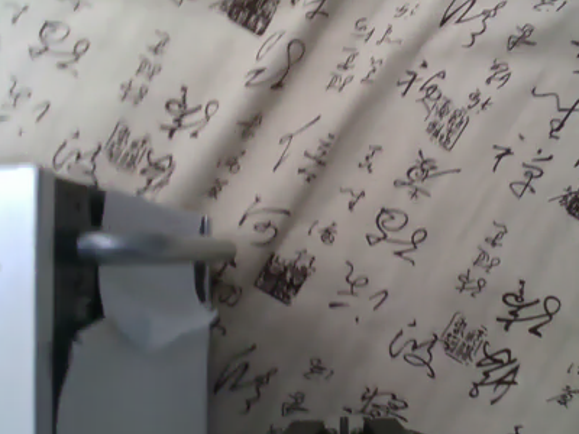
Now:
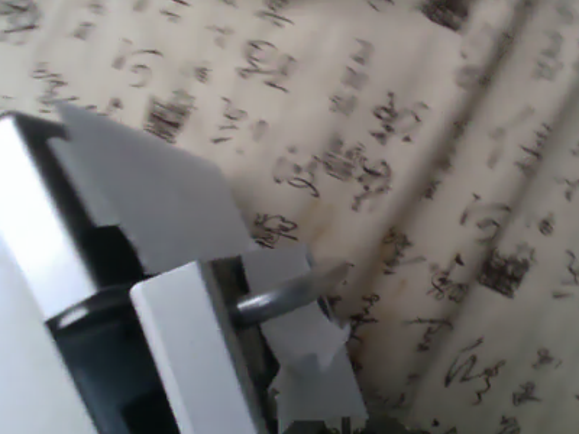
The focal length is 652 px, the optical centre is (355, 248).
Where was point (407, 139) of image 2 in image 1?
[194, 135]
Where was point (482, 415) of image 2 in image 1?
[250, 425]
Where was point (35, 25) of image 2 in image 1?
out of view
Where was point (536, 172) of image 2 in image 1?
[319, 180]
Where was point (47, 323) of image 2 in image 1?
out of view
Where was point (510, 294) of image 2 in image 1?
[287, 301]
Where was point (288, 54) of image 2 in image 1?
[87, 38]
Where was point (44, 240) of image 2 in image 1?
out of view
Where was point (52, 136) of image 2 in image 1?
out of view
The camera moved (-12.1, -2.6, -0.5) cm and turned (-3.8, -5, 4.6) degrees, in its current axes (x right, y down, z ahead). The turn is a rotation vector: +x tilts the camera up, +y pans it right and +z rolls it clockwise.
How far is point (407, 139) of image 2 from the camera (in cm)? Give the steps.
In image 1: (194, 135)
Lens distortion: small
Corrected for the turn = (194, 135) rotated by (3.8, 5, -4.6) degrees = (241, 103)
Parallax in x = 241 - 407 = -166 px
Pixels from centre = 241 - 355 = -114 px
Depth = (focal length × move right - pixels from centre × move ahead) / parallax = (652 × (-12.1) - (-114) × (-0.5)) / (-166) = (-7889.2 - 57) / (-166) = -7946.2 / (-166) = 47.9 cm
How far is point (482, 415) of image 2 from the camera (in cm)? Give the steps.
In image 1: (250, 425)
Lens distortion: small
Corrected for the turn = (250, 425) rotated by (3.8, 5, -4.6) degrees = (321, 383)
Parallax in x = 321 - 482 = -161 px
Pixels from centre = 321 - 355 = -34 px
Depth = (focal length × move right - pixels from centre × move ahead) / parallax = (652 × (-12.1) - (-34) × (-0.5)) / (-161) = (-7889.2 - 17) / (-161) = -7906.2 / (-161) = 49.1 cm
